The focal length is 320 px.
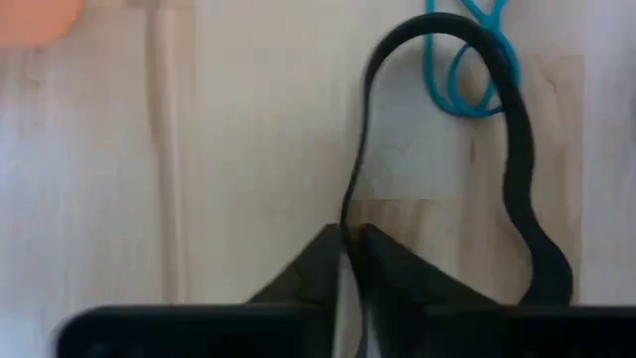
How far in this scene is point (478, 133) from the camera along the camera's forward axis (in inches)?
3.95

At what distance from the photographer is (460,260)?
0.338 ft

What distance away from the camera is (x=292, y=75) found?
98mm

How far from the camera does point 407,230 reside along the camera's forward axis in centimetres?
10.2

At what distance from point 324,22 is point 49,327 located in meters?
0.131

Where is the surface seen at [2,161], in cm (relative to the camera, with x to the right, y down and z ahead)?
(-9.9, -0.6, 10.0)

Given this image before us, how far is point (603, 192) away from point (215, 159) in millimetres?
123

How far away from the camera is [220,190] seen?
100 millimetres

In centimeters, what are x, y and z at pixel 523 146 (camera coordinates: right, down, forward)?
(6.3, -1.1, 9.9)

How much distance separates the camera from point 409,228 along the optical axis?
0.102 metres

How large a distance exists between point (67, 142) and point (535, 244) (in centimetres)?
15.1

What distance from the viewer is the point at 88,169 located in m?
0.100

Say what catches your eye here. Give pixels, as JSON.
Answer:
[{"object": "black rubber band", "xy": [512, 149]}, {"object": "blue band", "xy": [477, 60]}]

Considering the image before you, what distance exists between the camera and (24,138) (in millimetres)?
99

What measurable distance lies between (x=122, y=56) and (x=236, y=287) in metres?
0.080
